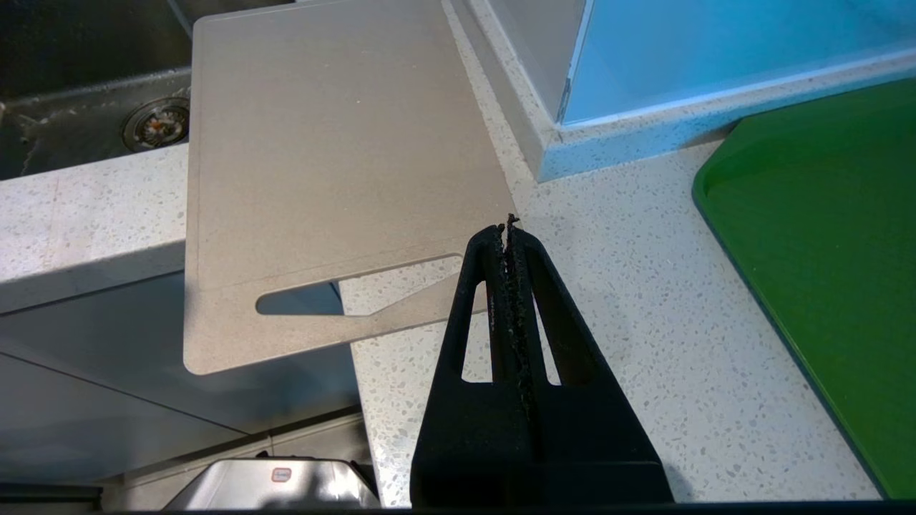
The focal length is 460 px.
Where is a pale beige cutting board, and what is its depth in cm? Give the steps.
Position in the image: (348, 181)
Edge pixels: (188, 198), (494, 151)
Apparent span = √((494 − 188)² + (198 − 151)²) = 310 px
Physical span ≈ 25.1 cm
Distance = focal length × physical span / apparent span = 460 × 25.1 / 310 = 37.2 cm
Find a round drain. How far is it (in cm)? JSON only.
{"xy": [157, 120], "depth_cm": 70.2}
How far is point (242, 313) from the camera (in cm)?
31.7
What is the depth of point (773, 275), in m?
0.337
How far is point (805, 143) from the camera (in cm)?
37.4
